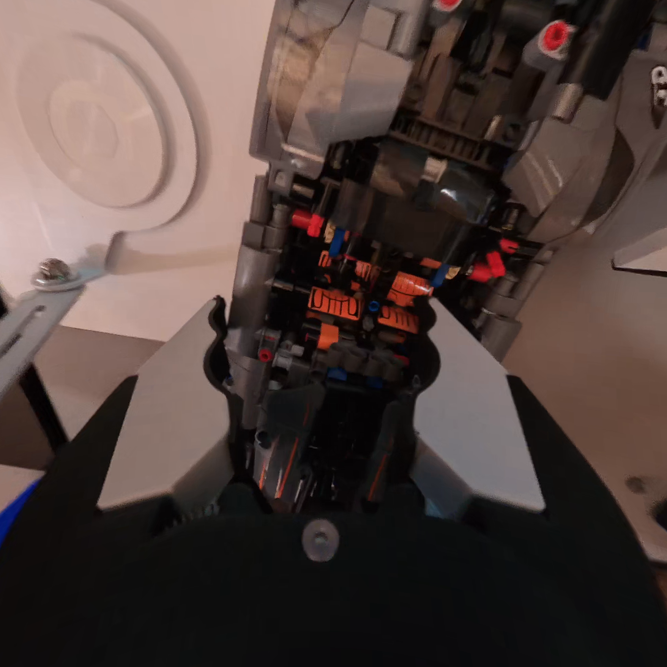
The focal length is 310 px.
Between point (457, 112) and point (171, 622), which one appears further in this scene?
point (457, 112)

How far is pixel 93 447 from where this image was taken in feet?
0.217

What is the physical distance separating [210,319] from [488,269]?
0.368 feet

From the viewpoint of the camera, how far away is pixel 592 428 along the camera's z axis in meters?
0.222

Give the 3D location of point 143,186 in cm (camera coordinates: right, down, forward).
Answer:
(-8.8, -6.8, 13.6)

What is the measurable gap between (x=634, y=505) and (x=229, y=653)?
0.363 metres

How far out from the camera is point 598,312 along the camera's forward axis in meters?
0.173

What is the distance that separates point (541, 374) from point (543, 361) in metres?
0.011

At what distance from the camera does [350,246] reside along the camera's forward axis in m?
0.122

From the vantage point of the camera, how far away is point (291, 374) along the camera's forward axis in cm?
13.0

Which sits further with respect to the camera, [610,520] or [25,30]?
[25,30]

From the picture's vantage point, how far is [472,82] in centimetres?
9.3

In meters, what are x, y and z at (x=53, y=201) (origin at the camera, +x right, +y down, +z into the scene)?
(-0.140, -0.066, 0.145)

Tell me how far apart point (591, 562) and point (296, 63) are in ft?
0.421

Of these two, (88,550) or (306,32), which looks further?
(306,32)

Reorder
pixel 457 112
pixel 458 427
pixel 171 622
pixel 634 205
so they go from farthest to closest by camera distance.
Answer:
1. pixel 634 205
2. pixel 457 112
3. pixel 458 427
4. pixel 171 622

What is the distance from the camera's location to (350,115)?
0.287 ft

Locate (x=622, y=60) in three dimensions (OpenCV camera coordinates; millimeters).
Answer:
(76, -73, 83)

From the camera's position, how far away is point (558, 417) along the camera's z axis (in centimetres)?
21.8

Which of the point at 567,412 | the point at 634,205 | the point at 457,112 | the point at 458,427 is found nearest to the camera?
the point at 458,427

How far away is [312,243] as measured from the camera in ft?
0.417

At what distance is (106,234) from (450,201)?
0.164m

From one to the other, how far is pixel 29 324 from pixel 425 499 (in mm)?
167
